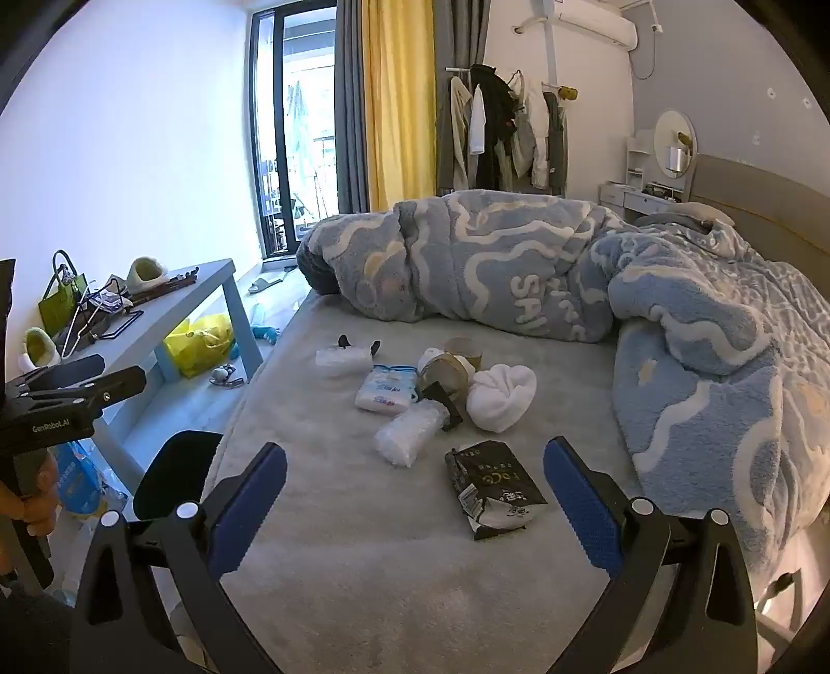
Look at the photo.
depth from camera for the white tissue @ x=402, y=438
approximately 24.0cm

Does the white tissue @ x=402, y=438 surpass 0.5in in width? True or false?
true

